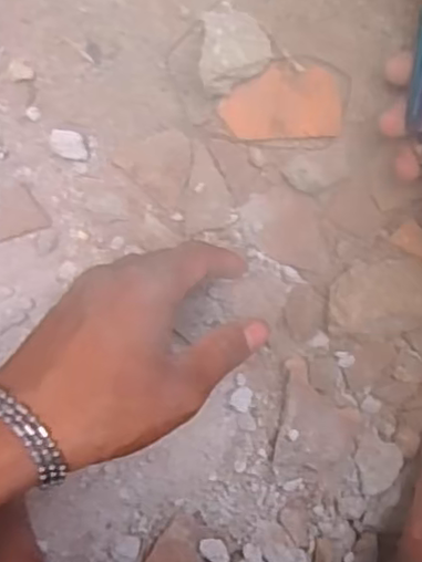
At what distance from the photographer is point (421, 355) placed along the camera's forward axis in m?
0.427

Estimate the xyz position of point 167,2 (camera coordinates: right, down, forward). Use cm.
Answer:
(-2.4, -16.2, 41.4)

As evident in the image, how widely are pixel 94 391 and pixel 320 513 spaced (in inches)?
8.78

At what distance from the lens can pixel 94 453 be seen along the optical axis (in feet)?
0.963

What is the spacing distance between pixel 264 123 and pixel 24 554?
309 mm

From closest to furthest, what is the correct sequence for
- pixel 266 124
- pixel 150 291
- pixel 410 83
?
pixel 150 291
pixel 410 83
pixel 266 124

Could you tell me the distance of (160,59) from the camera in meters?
0.420

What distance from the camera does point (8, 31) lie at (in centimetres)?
42.5

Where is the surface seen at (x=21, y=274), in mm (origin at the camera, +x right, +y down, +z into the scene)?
(-116, -3, 445)

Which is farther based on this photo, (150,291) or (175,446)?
(175,446)

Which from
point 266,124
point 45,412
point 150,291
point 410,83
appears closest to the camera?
point 45,412

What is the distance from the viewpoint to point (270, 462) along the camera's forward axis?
1.456ft

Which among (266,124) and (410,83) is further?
(266,124)

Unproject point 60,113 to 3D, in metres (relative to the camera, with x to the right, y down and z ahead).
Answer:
(-0.090, -0.101, 0.434)

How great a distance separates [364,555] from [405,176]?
0.255m

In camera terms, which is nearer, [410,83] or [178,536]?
[410,83]

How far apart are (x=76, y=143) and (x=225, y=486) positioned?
0.776 feet

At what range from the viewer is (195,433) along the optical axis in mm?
452

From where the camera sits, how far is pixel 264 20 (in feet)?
1.340

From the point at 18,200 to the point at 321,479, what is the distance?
0.260 metres

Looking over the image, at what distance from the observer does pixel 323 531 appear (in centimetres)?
44.7

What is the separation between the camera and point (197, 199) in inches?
16.92

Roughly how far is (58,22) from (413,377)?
30.4 cm
